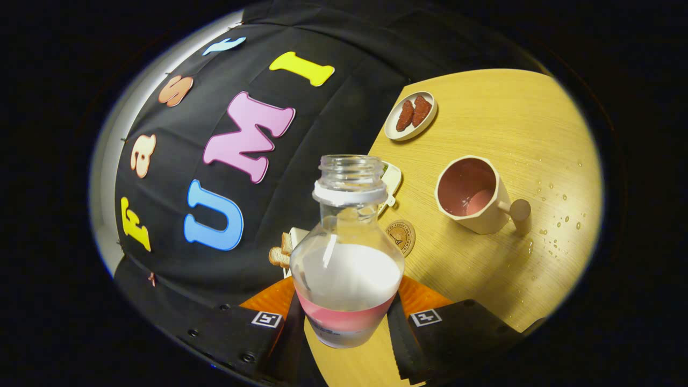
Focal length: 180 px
camera to the spot at pixel (248, 246) distance pls
Answer in a sentence.
Answer: It's 64.7 cm away.
In this picture, how far from the camera is the spot at pixel (447, 292)? Tell me briefly.
Answer: About 19.9 cm.
Along the viewing direction, how far away is the round brown coaster at (401, 236)? Tell me briefly.
Answer: 33.0 cm or so.
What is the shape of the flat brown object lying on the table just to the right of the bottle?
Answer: Round, like a disc
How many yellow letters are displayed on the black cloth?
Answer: There are two yellow letters on the black cloth.
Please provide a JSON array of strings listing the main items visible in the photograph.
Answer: ["clear bottle", "mug", "plate with reddish-brown food", "round brown disc", "colourful letters", "black cloth", "table", "gripper"]
